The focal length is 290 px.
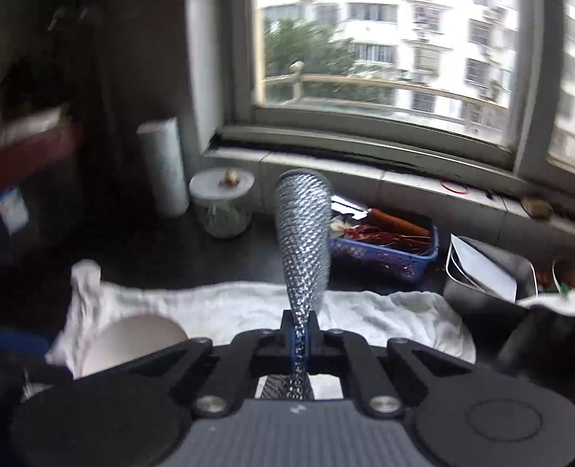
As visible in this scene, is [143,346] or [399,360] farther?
[143,346]

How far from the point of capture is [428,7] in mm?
338

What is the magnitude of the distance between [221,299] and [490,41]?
0.574m

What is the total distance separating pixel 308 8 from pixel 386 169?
1.071 feet

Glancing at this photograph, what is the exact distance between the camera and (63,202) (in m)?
0.422

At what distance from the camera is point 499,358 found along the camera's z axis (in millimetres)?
262

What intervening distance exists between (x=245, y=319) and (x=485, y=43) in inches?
21.82

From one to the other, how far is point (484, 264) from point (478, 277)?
1.77 inches

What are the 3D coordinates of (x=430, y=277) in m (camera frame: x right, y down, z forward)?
(0.198, 0.060, 0.375)

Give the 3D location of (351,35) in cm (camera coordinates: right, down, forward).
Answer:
(10.6, -34.3, 42.3)

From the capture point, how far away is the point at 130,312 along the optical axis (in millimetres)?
342

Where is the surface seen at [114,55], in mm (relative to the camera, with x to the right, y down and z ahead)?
(-360, -371, 455)

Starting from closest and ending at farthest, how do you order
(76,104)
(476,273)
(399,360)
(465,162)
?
1. (399,360)
2. (476,273)
3. (465,162)
4. (76,104)

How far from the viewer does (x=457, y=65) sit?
1.223ft

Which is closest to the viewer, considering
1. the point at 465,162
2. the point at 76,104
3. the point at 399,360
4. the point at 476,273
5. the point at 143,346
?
the point at 399,360

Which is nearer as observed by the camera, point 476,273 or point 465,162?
point 476,273

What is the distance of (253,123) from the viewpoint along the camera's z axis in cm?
55.9

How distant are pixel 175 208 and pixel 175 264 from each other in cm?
15.4

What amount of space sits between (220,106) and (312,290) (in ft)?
1.702

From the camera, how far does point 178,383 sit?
6.1 cm

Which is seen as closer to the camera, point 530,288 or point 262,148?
point 530,288

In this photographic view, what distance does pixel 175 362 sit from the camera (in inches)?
2.91

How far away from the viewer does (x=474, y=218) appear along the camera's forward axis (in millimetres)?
372
